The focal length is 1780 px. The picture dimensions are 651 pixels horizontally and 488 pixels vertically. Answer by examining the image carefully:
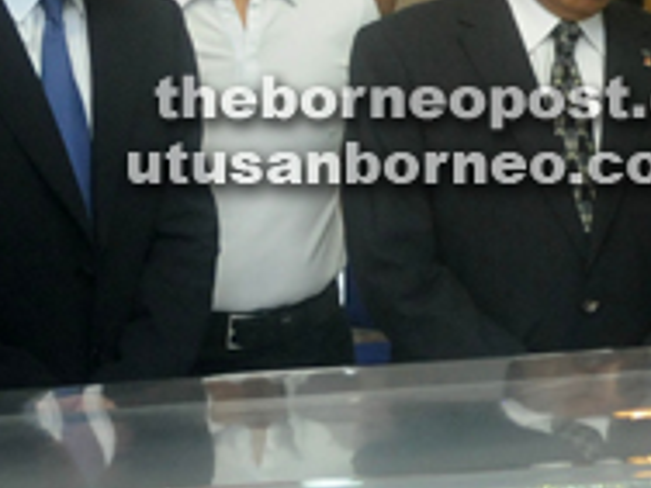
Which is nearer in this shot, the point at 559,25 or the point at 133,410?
the point at 133,410

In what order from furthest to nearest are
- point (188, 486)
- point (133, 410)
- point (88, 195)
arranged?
point (88, 195) → point (133, 410) → point (188, 486)

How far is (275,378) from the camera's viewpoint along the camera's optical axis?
1230 millimetres

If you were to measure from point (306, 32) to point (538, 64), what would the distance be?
38 cm

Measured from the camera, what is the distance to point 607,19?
2.23m

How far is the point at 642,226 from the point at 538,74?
0.75 feet

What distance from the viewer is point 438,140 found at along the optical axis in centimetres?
216

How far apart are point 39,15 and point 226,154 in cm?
32

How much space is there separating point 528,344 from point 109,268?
20.1 inches

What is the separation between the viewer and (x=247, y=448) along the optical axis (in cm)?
103

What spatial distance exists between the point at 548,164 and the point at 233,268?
1.55 feet

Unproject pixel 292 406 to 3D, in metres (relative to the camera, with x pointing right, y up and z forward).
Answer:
(-0.02, -0.10, 1.13)

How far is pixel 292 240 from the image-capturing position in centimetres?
238

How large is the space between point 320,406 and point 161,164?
1.10 metres

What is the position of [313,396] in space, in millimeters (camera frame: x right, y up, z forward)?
(-7, -98, 1163)

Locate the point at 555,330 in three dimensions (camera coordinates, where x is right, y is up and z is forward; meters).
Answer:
(0.28, -0.10, 2.13)

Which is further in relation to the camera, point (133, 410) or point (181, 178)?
point (181, 178)

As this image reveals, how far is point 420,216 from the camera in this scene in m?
2.17

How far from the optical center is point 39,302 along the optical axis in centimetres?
212

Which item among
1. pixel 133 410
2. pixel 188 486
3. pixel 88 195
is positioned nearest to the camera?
pixel 188 486

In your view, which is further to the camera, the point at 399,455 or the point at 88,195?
the point at 88,195

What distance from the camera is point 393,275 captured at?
7.04 feet

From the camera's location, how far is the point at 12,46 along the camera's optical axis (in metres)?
2.11
